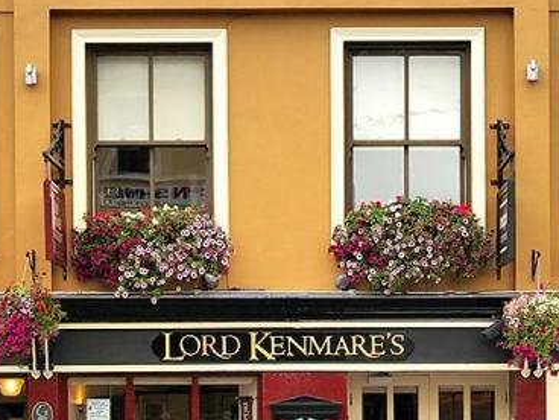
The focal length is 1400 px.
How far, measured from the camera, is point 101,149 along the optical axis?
1382cm

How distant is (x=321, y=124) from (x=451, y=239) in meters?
1.71

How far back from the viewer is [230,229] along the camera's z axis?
13.7 meters

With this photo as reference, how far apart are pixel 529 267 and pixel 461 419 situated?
1.81 m

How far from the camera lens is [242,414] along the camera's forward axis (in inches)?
550

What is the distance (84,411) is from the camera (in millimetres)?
13962

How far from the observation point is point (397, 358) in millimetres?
13529

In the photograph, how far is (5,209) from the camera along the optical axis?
45.2 ft

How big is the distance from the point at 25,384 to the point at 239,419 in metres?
2.12

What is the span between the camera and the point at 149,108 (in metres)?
13.8

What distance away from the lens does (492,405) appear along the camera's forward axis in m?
14.2

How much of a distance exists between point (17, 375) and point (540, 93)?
573 centimetres

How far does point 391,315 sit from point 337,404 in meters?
1.01

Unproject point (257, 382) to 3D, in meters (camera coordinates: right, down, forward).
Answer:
(-0.21, 1.68, 13.88)

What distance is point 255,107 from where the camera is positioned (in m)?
13.7

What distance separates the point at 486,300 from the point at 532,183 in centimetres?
121

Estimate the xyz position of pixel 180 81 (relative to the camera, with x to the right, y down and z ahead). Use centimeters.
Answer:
(-98, -127, 1382)

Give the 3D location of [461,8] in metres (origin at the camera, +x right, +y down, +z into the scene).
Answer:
(1.76, -1.95, 13.47)
